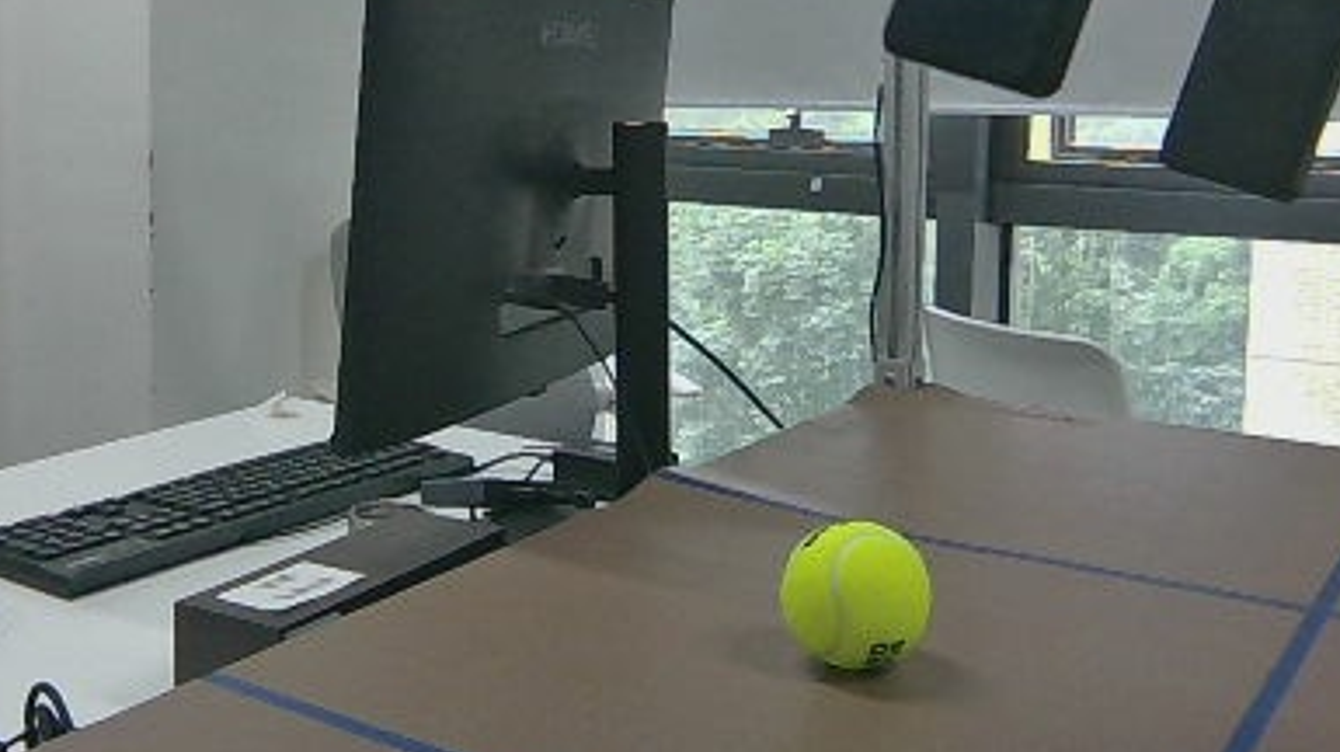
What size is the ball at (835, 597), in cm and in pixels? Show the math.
Real size ≈ 6.8 cm
Edges: (781, 597), (931, 597)
Apparent size = 931 − 781 = 150 px
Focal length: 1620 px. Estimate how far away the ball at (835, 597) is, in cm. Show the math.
Depth = focal length × real size ÷ apparent size = 1620 × 6.8 ÷ 150 = 73.4 cm
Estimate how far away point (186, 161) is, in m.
2.31
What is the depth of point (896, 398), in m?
1.32
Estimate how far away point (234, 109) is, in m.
2.39
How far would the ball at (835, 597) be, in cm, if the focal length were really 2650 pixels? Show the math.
Depth = focal length × real size ÷ apparent size = 2650 × 6.8 ÷ 150 = 120.1 cm
